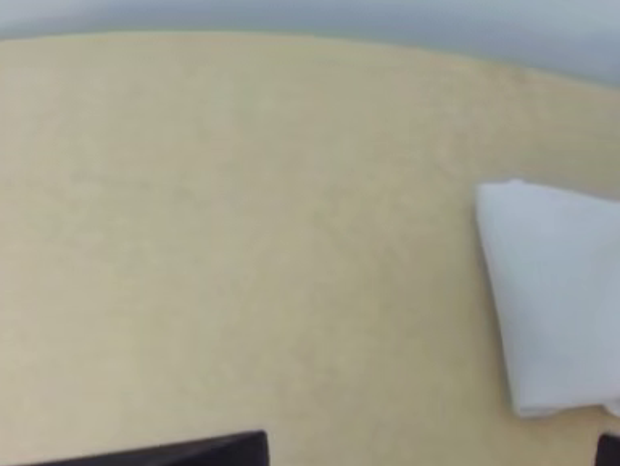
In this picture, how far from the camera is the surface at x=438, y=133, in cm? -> 39.4 centimeters
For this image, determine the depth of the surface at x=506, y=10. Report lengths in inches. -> 17.1 inches
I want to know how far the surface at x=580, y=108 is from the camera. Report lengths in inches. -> 16.9 inches
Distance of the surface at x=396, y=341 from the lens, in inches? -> 12.4 inches
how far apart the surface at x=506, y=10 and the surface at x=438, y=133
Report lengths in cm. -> 14.7 centimeters
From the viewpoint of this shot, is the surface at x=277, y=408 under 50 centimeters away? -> yes
